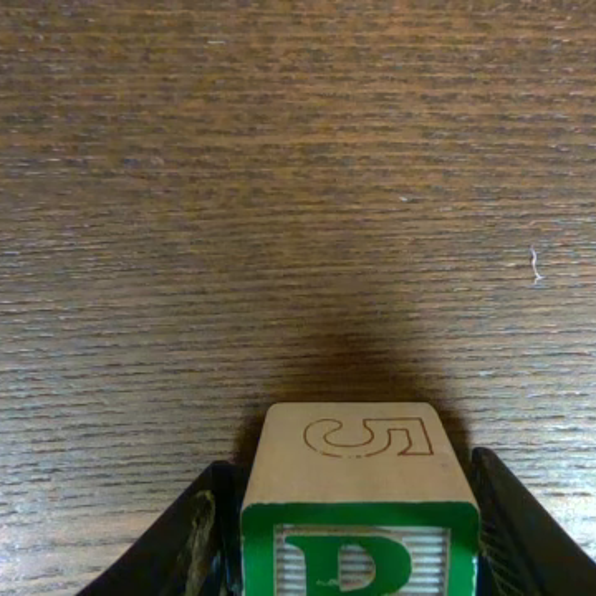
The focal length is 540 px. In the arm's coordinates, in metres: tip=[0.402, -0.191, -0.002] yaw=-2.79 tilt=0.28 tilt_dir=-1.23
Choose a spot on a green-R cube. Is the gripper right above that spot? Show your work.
Green-R cube: pixel (358, 447)
Going straight down, the gripper lands at: (332, 489)
Gap right in the picture: about 0.004 m
Gap up in the picture: about 0.012 m
Picture right, in the arm's axes = (cos(yaw), sin(yaw)) = (cos(-2.79), sin(-2.79)) = (-0.939, -0.344)
Picture up, in the arm's axes = (-sin(yaw), cos(yaw)) = (0.344, -0.939)
Move = gap right * picture right + gap up * picture up = 0.004 * (-0.939, -0.344) + 0.012 * (0.344, -0.939) = (0.000, -0.013) m
Goal = tip + move = (0.402, -0.191) + (0.000, -0.013) = (0.402, -0.204) m
Length of the move = sqrt(0.000^2 + (-0.013)^2) = 0.013 m
Lined up (within 0.02 m)? 0.013 < 0.02, so yes
